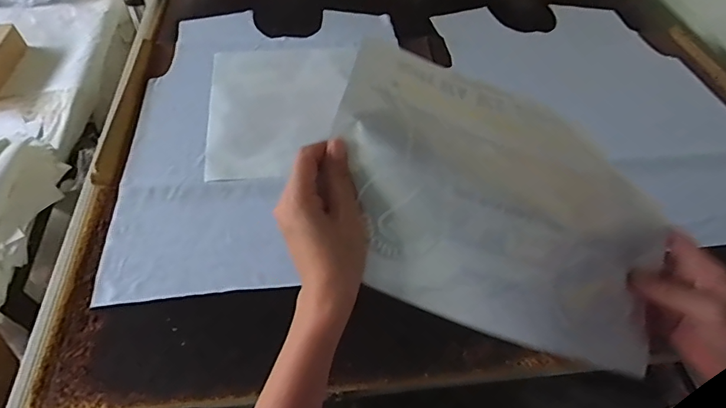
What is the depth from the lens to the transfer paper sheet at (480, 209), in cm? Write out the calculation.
Edges: (331, 131), (661, 259)
Physical size across the view ≈ 32.4 cm
Size in pixels = √((661 - 331)² + (259 - 131)²) = 354 px
Focal length ≈ 450 px
Distance = focal length × physical size / size in pixels = 450 × 32.4 / 354 = 41.2 cm
